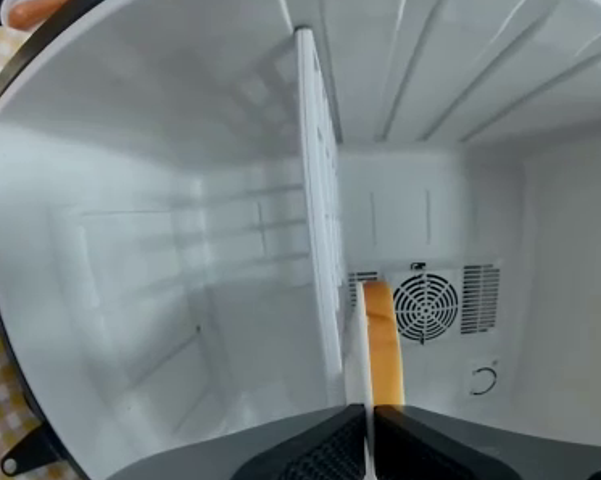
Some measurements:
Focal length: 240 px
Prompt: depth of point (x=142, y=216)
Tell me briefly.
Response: Its depth is about 0.209 metres.

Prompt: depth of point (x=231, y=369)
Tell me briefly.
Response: Its depth is about 0.286 metres.

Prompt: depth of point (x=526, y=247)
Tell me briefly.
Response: Its depth is about 0.202 metres.

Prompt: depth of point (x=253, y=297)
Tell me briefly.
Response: Its depth is about 0.277 metres.

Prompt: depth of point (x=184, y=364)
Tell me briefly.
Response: Its depth is about 0.225 metres.

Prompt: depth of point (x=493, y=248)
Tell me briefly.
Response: Its depth is about 0.217 metres.

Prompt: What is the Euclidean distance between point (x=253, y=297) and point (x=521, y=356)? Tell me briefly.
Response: The distance is about 0.340 metres.

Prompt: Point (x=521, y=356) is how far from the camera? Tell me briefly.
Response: I'd say 0.197 metres.

